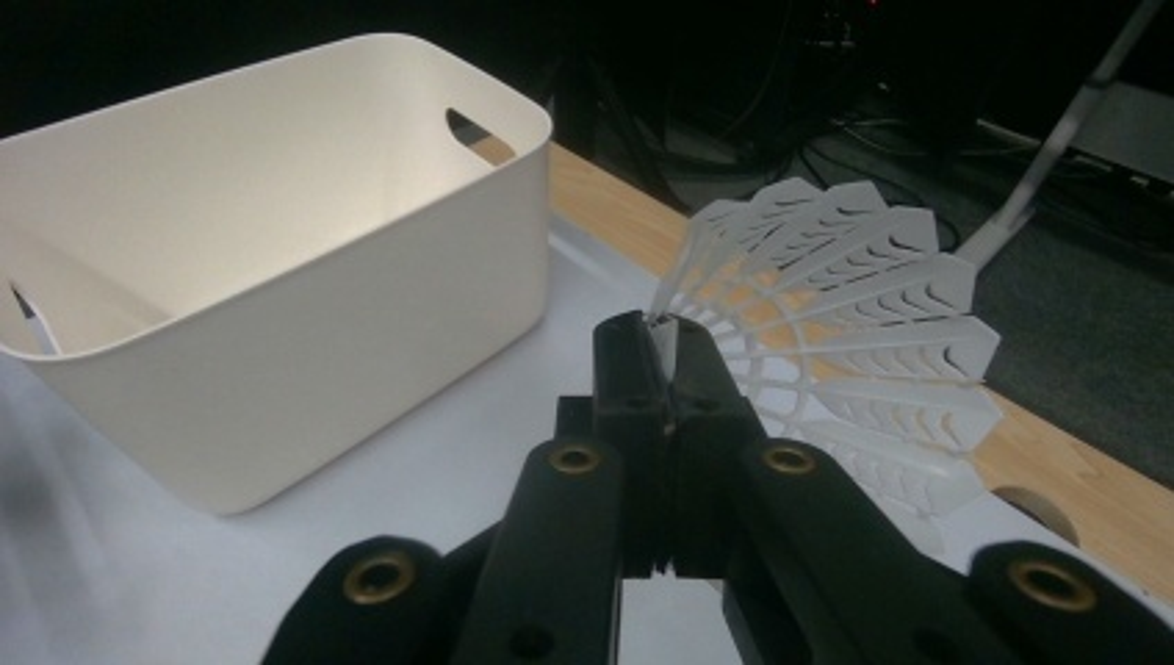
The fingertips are 22.2 centimeters off the table.
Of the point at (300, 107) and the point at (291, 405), the point at (300, 107) is higher.
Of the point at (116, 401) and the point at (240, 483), the point at (240, 483) is lower.
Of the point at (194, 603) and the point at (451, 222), the point at (451, 222) is higher.
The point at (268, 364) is 10.4 centimeters above the table.
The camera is 31.1 centimeters above the table.
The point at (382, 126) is 8.6 centimeters above the table.
